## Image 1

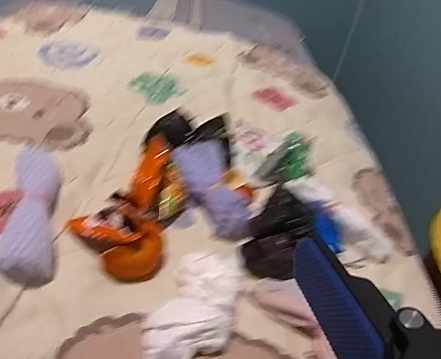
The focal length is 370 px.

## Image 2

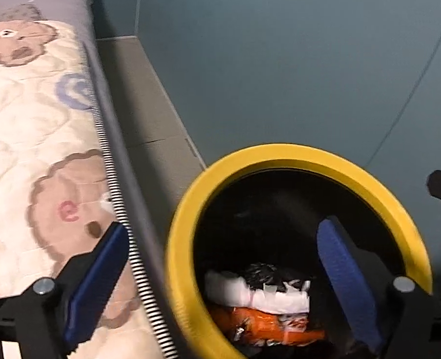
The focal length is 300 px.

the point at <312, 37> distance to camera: 47.1 cm
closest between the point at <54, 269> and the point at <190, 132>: The point at <54, 269>
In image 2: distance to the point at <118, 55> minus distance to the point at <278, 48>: 84.8 cm
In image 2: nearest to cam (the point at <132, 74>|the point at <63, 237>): The point at <63, 237>
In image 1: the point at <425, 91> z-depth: 106.7 cm
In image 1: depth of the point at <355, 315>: 8.5 cm
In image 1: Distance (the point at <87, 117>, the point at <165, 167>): 18.7 cm
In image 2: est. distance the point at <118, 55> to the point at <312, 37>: 123.5 cm
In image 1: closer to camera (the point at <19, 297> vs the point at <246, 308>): The point at <19, 297>
